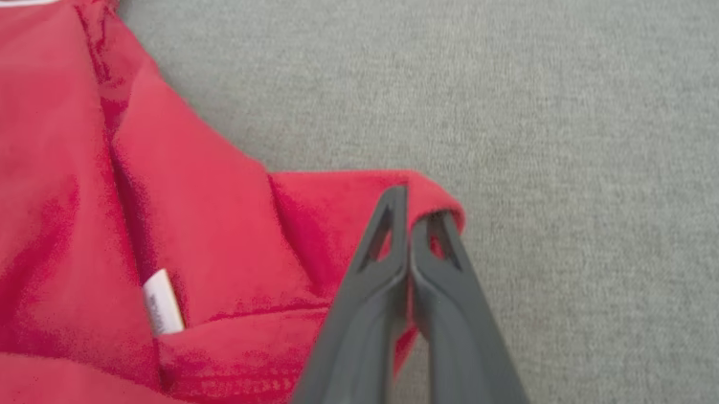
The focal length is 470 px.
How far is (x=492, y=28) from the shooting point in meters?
0.201

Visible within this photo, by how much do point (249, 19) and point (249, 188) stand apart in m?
0.123

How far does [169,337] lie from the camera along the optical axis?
0.130 m

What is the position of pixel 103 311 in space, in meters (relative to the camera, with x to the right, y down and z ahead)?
(-0.067, 0.029, 0.134)

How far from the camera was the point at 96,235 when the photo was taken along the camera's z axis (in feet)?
0.488

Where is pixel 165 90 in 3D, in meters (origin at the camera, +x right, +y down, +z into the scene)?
(-0.073, -0.043, 0.190)

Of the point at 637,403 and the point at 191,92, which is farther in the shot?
the point at 191,92

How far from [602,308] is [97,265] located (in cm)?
14.5

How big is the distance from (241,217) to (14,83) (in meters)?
0.124

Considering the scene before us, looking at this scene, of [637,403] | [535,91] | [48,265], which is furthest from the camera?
[535,91]

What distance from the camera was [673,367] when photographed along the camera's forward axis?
117 mm

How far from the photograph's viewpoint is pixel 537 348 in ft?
0.417

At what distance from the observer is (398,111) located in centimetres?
18.3

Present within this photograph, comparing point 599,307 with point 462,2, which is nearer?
point 599,307

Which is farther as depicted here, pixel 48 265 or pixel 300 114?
pixel 300 114

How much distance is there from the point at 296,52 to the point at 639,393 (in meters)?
0.186

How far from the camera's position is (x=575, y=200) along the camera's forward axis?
0.147m

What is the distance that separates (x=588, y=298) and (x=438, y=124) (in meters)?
0.082

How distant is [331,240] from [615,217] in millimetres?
91

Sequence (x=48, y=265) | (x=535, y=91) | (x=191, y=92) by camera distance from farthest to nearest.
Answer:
1. (x=191, y=92)
2. (x=535, y=91)
3. (x=48, y=265)

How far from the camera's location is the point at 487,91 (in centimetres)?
18.0

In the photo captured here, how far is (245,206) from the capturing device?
14.8 cm

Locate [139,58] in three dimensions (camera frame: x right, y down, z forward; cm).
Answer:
(-9.7, -6.4, 22.2)
